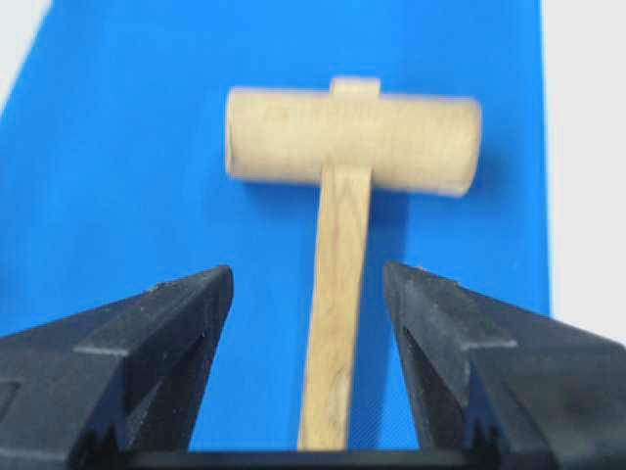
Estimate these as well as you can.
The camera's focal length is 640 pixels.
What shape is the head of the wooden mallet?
A cylinder
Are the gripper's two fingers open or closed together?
The gripper's fingers are open, with a gap between them.
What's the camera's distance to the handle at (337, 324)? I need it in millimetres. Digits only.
258
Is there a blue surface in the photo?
Yes, there is a blue surface in the photo.
